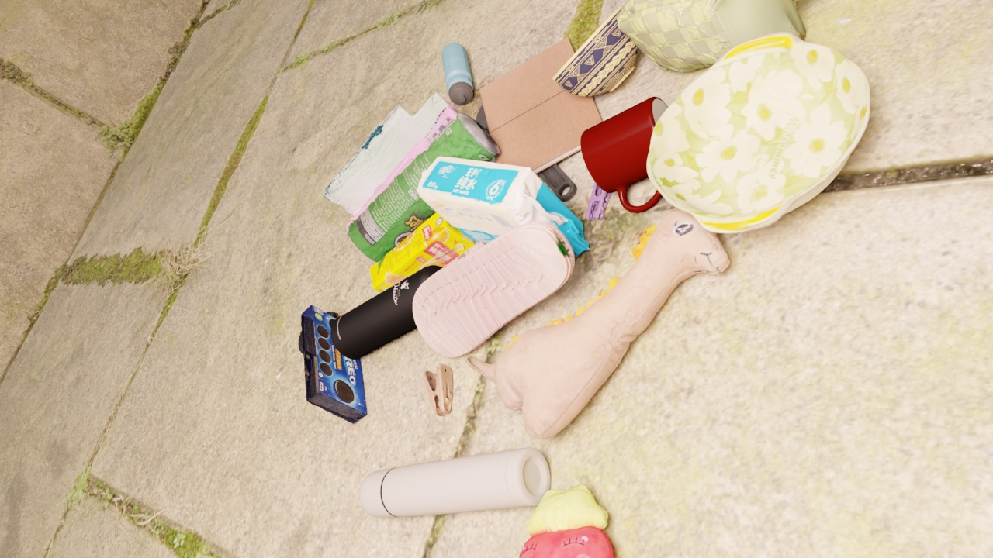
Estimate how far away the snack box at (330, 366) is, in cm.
92.0
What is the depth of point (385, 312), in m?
0.855
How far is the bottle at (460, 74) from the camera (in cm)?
109.0
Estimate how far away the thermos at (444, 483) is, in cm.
71.2
